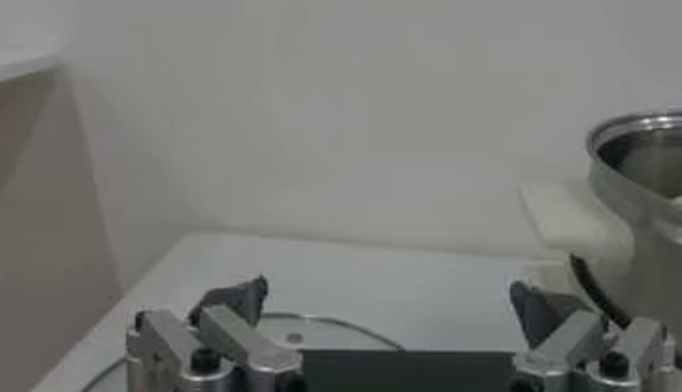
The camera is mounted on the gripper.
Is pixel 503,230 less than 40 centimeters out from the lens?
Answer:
no
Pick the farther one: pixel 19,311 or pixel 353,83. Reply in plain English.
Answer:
The more distant is pixel 19,311.
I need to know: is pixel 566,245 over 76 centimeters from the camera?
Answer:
no
